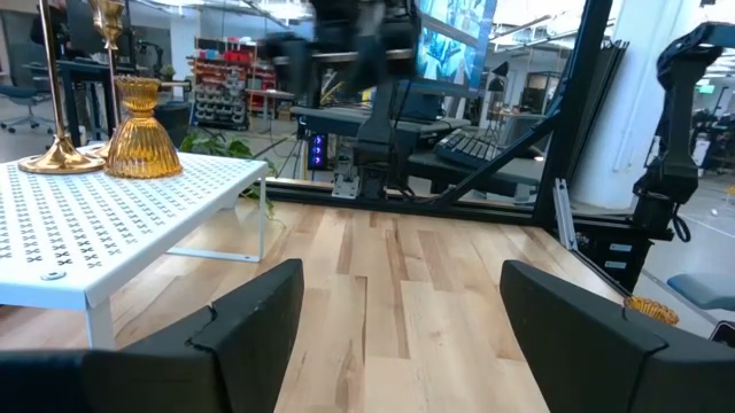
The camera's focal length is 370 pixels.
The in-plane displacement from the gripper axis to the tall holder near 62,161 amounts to 0.334 metres left and 0.028 metres down.
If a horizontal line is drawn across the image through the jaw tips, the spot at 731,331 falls below it.
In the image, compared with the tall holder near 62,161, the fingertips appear lower.
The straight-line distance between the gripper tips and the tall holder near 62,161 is 0.438 metres.
